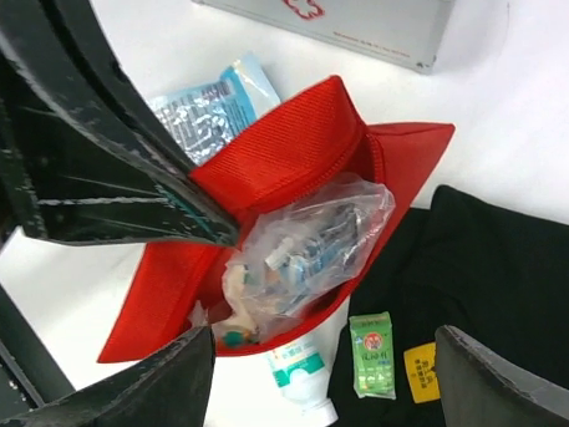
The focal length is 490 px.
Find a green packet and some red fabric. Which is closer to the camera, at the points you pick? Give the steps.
Green packet: pixel (372, 335), depth: about 40.3 cm
Red fabric: pixel (314, 138), depth: about 18.3 cm
Depths: 18.3 < 40.3
Closer to the camera: red fabric
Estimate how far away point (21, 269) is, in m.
0.464
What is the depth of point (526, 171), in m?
0.451
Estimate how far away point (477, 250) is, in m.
0.416
